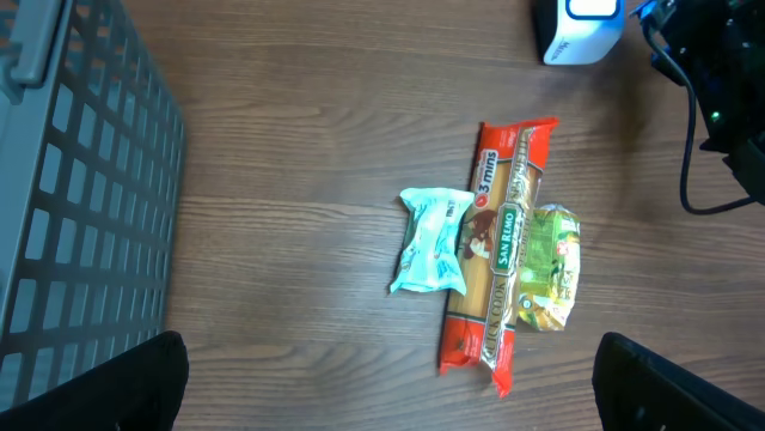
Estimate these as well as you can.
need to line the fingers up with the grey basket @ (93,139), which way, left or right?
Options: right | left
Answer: left
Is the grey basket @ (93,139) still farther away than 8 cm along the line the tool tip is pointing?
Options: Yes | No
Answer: Yes
